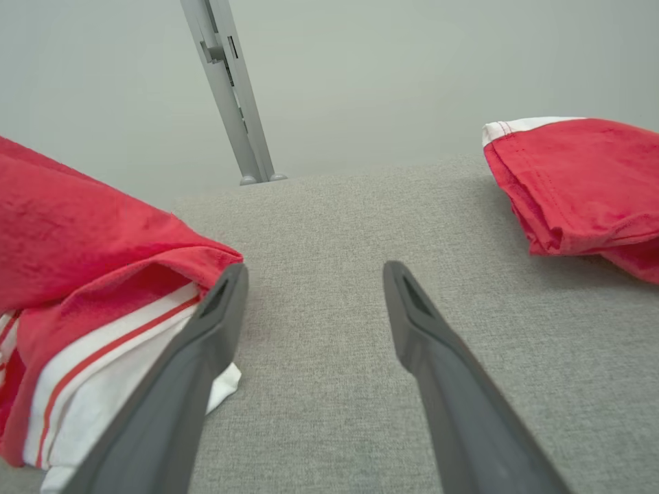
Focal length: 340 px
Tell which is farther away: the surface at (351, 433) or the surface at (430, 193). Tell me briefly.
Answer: The surface at (430, 193) is deeper.
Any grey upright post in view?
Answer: Yes.
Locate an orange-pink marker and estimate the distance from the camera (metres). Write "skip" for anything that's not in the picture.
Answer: skip
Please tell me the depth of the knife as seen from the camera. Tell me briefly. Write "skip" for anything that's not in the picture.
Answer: skip
